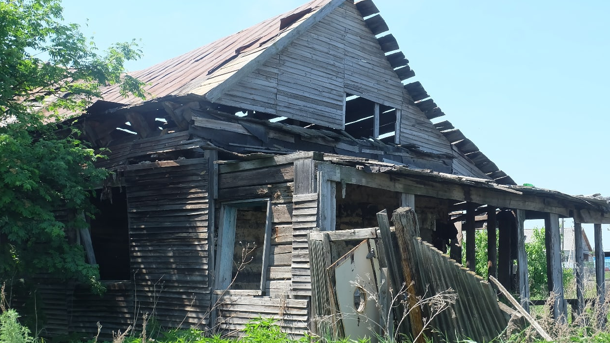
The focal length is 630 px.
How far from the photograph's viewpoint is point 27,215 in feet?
26.5

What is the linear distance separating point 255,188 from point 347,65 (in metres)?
4.39

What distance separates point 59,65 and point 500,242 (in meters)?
9.22

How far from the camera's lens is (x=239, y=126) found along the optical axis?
9.75m

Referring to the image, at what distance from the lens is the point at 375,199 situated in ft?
37.0

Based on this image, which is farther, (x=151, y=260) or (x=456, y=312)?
(x=151, y=260)

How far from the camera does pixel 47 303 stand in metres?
10.5

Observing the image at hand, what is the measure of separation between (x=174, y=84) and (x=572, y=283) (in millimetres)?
9590

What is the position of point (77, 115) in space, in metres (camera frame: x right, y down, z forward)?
(-3.74, -0.91, 10.35)

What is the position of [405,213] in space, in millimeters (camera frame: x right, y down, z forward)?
(908, 380, 5717)

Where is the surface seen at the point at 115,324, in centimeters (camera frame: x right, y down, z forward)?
(-294, 237, 973)

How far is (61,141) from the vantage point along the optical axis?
8.78 meters

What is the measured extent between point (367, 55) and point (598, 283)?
6.22m

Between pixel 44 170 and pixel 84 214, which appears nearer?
pixel 44 170

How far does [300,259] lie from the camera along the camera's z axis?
7.75 meters

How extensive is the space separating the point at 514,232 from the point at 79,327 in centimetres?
901

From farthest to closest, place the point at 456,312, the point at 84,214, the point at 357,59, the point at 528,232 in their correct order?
the point at 528,232 → the point at 357,59 → the point at 84,214 → the point at 456,312

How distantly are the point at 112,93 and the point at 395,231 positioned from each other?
7.96 meters

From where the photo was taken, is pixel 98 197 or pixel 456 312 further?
pixel 98 197

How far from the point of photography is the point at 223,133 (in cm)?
958

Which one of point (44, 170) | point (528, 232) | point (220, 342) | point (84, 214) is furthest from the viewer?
point (528, 232)

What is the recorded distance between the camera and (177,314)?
355 inches

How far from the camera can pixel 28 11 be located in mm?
9047
